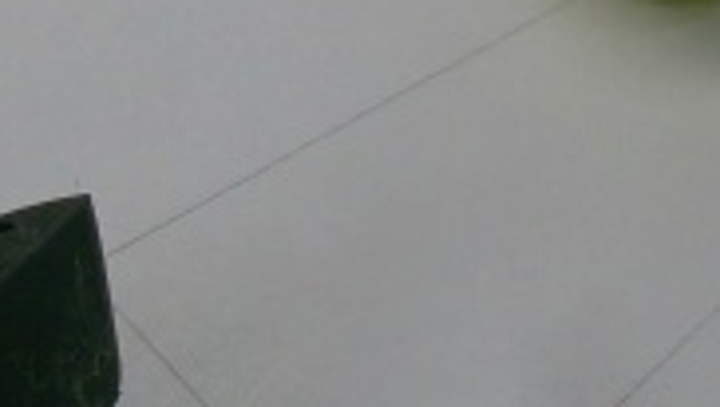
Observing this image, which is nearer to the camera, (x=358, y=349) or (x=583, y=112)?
(x=358, y=349)

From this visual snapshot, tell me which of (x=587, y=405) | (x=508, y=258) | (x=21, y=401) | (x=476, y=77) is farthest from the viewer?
(x=476, y=77)

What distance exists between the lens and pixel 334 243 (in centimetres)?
17.1

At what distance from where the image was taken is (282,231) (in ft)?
0.568

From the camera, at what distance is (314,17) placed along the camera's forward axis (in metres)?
0.228

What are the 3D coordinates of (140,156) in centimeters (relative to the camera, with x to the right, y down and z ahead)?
(-4.6, -0.9, 18.7)

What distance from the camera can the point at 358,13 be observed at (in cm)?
23.0

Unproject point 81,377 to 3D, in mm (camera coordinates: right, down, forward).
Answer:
(-29, 18, 90)

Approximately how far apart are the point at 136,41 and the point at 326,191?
6.8 centimetres

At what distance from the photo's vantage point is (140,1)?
9.02 inches

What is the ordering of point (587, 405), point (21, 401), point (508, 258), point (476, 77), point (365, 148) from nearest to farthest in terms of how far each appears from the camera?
1. point (21, 401)
2. point (587, 405)
3. point (508, 258)
4. point (365, 148)
5. point (476, 77)

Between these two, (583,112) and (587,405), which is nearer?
(587,405)

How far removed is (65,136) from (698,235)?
0.137m

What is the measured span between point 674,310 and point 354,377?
0.213ft

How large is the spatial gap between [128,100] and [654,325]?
0.124m

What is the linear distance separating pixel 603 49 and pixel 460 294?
0.311 feet

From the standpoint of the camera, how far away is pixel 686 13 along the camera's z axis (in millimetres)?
239

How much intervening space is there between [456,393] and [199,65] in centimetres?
10.7

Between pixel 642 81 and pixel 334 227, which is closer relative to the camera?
pixel 334 227

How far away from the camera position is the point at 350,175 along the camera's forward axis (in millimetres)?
185

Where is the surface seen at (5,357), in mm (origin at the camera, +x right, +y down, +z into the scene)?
(-31, 14, 76)

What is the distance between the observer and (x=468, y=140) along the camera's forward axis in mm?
196

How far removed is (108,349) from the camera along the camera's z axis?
0.096 metres
